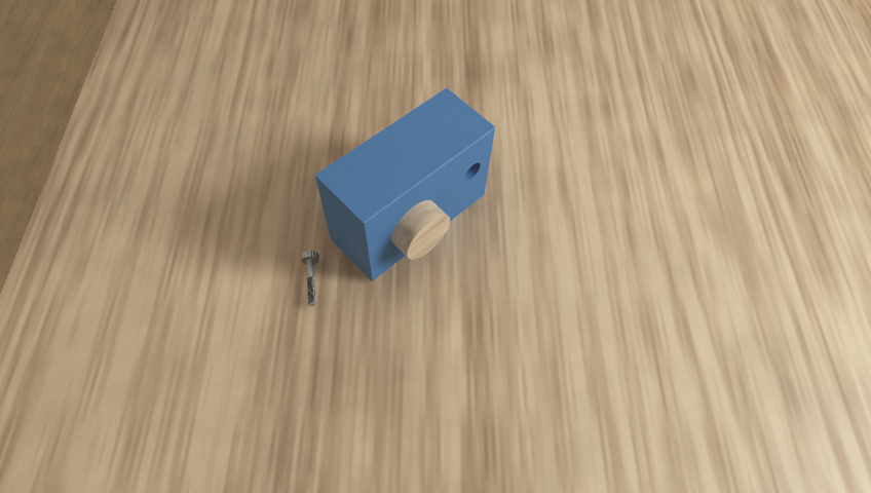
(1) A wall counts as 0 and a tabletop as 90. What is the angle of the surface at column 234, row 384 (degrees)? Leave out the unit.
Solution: 90
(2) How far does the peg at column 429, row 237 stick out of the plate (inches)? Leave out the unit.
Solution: 0.5
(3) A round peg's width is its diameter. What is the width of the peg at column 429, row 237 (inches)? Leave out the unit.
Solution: 1.2
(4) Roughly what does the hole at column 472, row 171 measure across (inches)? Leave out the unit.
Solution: 0.5
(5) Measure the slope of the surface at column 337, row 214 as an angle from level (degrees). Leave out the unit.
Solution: 90
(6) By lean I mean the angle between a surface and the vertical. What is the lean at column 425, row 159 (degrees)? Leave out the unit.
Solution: 90
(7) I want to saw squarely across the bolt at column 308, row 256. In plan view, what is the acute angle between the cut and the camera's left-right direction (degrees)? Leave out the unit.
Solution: 10
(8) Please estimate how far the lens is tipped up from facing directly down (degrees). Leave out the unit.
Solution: 30
